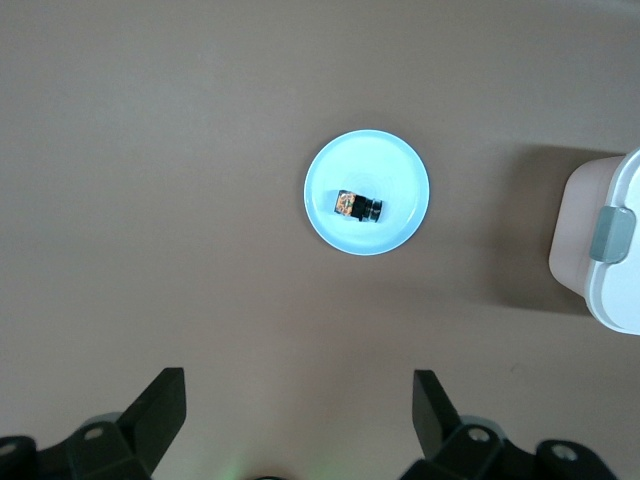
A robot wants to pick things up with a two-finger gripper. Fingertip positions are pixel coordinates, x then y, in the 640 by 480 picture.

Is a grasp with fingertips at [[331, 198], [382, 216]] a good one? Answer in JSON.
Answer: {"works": true}

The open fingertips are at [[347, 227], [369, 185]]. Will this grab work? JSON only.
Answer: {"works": true}

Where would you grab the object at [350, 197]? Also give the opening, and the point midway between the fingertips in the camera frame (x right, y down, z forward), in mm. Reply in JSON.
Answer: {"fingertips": [[352, 224], [362, 188]], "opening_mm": 56, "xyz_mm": [52, -57, 589]}

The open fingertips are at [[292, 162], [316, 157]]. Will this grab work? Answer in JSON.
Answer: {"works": false, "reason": "finger_hits_object"}

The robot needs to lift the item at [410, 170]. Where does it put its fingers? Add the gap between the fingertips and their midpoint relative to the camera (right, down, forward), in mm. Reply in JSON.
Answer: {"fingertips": [[401, 200], [429, 205]], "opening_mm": 44, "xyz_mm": [141, -63, 591]}

